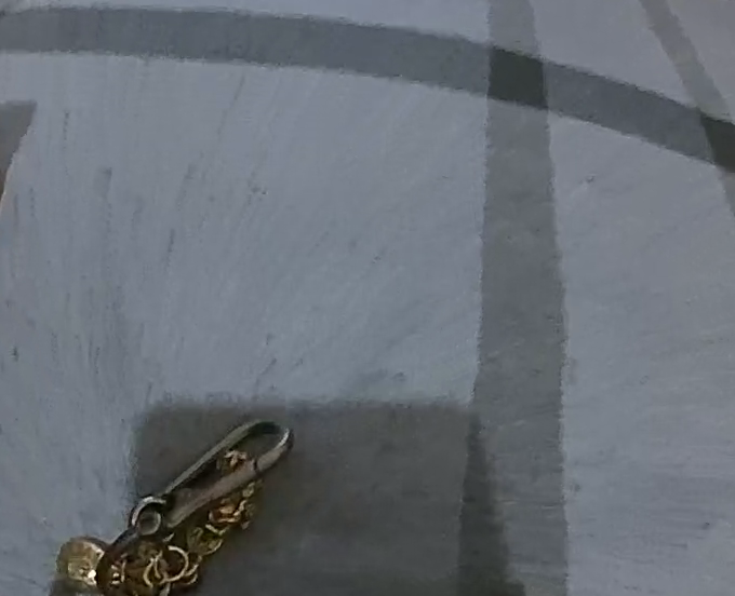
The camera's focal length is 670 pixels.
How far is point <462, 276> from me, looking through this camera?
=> 21.4cm
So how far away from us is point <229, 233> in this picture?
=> 21.5cm
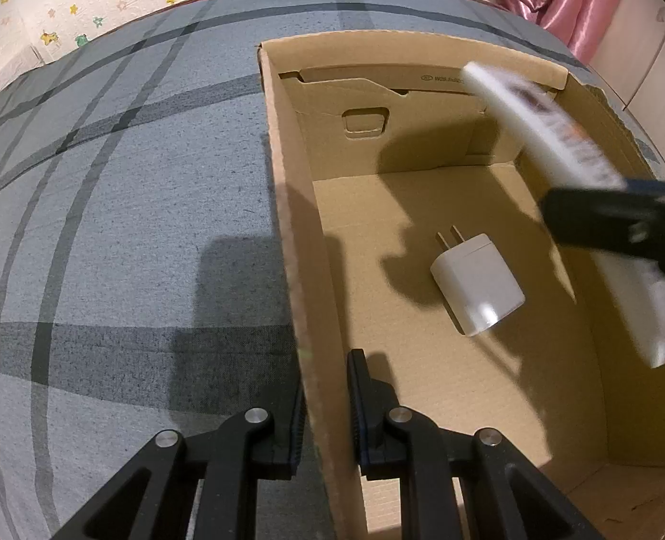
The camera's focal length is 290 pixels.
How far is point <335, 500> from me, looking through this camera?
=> 5.8cm
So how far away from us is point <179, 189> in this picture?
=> 21.4cm
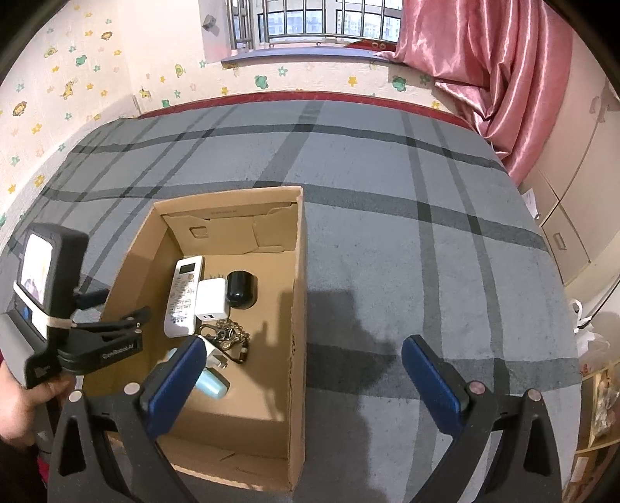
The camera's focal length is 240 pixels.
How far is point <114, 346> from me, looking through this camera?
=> 15.0cm
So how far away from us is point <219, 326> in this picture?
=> 28.5cm
